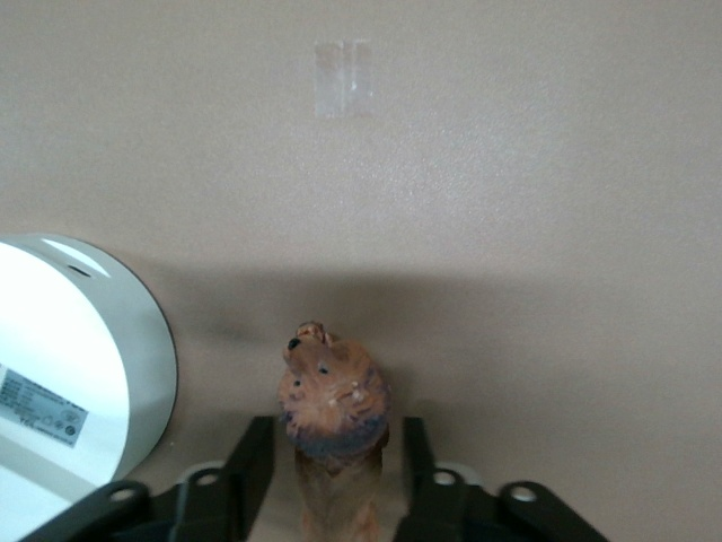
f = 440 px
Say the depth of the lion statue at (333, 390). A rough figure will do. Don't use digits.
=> Twelve centimetres
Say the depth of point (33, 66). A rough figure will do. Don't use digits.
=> Eighteen centimetres
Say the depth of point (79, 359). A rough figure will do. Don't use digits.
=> Fifteen centimetres
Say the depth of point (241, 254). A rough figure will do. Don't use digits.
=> Eighteen centimetres
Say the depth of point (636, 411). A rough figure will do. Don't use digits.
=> Eighteen centimetres
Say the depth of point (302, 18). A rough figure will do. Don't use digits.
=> Seventeen centimetres
